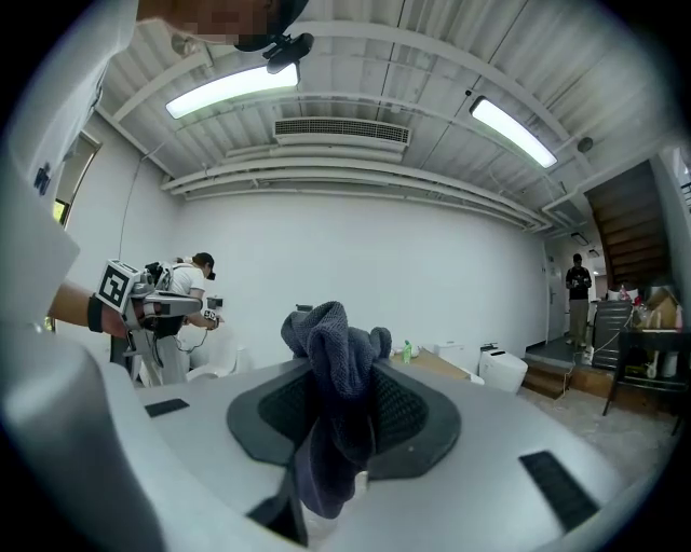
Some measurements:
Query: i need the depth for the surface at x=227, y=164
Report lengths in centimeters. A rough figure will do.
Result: That's 143 cm.
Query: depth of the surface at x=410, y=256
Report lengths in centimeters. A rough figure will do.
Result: The surface at x=410, y=256 sits about 184 cm away.
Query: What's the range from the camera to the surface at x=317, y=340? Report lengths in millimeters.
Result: It's roughly 90 mm from the lens.
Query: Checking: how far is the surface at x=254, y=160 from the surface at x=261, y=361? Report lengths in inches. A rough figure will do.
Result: It comes to 89 in.
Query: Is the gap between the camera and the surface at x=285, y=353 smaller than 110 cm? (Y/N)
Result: N.
